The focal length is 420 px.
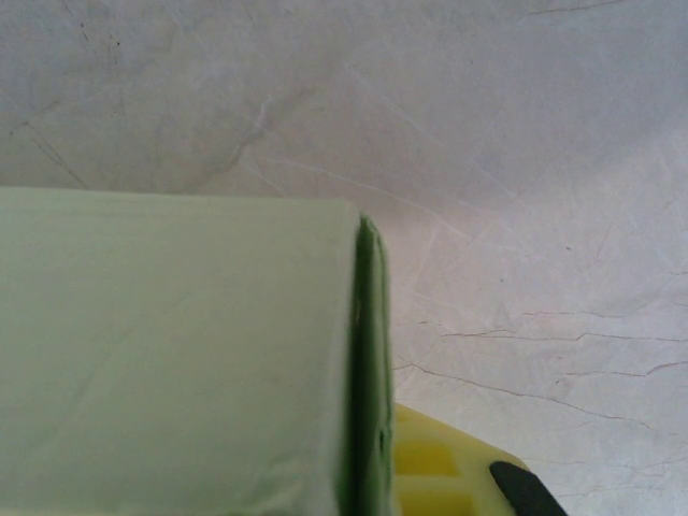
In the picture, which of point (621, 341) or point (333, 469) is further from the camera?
point (621, 341)

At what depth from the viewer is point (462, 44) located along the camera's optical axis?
0.359 feet

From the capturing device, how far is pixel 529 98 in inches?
4.55

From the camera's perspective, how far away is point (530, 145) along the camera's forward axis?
12.1 cm

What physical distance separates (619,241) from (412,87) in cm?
8.4

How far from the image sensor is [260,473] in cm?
6.7

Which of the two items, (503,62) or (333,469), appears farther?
(503,62)

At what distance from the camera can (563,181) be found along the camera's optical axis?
0.13m

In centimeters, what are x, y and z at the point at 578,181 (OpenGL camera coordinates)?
(7.2, 2.4, -12.6)

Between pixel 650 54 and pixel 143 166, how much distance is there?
14.2 centimetres

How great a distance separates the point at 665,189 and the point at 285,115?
0.12 m

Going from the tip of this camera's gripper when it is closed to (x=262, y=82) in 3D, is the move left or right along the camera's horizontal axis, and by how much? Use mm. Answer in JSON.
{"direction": "left", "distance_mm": 21}

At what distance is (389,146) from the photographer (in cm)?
11.9

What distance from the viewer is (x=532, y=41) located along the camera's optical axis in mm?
110

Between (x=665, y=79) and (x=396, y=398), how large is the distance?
5.04 inches

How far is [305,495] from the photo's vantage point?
5.7 centimetres

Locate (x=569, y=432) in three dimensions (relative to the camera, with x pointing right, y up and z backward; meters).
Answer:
(0.092, -0.069, -0.166)

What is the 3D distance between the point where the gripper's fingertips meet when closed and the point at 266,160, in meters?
0.07

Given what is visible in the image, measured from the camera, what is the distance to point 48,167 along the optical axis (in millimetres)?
116

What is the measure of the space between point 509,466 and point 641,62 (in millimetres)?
114

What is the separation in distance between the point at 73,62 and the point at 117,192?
0.03m

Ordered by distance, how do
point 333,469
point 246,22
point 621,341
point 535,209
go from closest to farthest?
point 333,469, point 246,22, point 535,209, point 621,341

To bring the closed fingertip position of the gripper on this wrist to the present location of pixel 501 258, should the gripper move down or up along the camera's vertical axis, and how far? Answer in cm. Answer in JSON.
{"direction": "up", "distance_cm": 3.5}

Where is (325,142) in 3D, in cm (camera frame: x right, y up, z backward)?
(-0.4, 3.3, -11.7)

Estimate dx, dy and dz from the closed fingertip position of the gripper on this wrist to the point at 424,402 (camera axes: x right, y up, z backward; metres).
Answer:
(0.030, -0.018, -0.063)

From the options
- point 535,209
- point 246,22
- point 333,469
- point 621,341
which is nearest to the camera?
point 333,469
